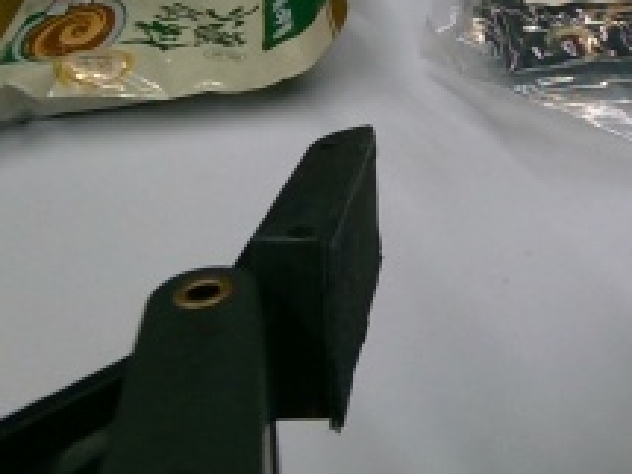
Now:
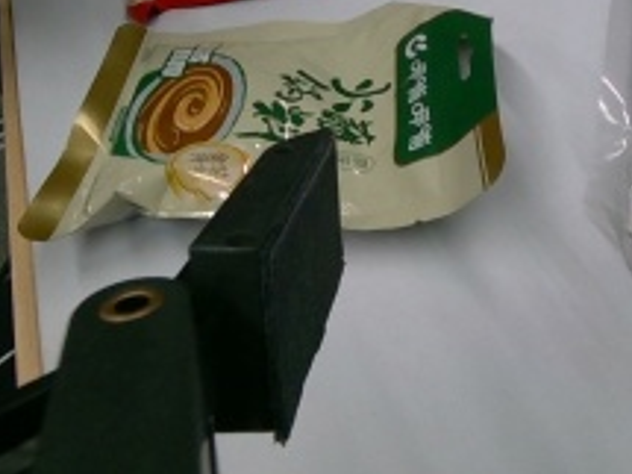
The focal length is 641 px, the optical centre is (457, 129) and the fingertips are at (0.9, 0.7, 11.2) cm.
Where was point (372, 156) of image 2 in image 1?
[244, 52]
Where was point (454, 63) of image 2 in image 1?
out of view
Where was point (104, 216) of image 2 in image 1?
out of view
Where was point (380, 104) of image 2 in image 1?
[250, 20]
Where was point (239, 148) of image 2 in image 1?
[124, 51]
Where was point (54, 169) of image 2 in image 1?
out of view
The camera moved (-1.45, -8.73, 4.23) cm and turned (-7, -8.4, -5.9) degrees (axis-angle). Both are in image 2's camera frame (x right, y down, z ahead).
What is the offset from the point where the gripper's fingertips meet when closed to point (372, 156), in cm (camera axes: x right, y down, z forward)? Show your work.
Same point in image 1: (244, 52)
Lens distortion: small
With the camera's turn undone = (244, 52) rotated by (7, 8.4, 5.9) degrees = (353, -41)
Parallax in y = -41 - 156 = -197 px
Pixels from centre = -41 - 129 = -170 px
Depth = (focal length × move down - pixels from centre × move ahead) / parallax = (641 × (-8.73) - (-170) × 4.23) / (-197) = (-5595.93 - (-719.1)) / (-197) = -4876.83 / (-197) = 24.8 cm
Right of the camera = (x - centre x) × depth / focal length = (372 - 457) × 24.8 / 641 = -3.3 cm
Down from the camera = (y - centre y) × depth / focal length = (156 - 129) × 24.8 / 641 = 1.0 cm
From the fingertips = (right, down, depth) - fingertips = (-3.3, 1.0, 24.8) - (0.9, 0.7, 11.2) = (-4.2, 0.3, 13.6) cm
Is that point where the fingertips would close? no
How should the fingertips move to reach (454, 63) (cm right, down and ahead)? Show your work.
Same point in image 1: out of view, so can't triangulate
Depth by eye ≈ 24.8 cm
Right of the camera = (x - centre x) × depth / focal length = (454 - 457) × 24.8 / 641 = -0.1 cm
Down from the camera = (y - centre y) × depth / focal length = (63 - 129) × 24.8 / 641 = -2.6 cm
From the fingertips = (right, down, depth) - fingertips = (-0.1, -2.6, 24.8) - (0.9, 0.7, 11.2) = (-1.0, -3.3, 13.6) cm
Is that point where the fingertips would close? no
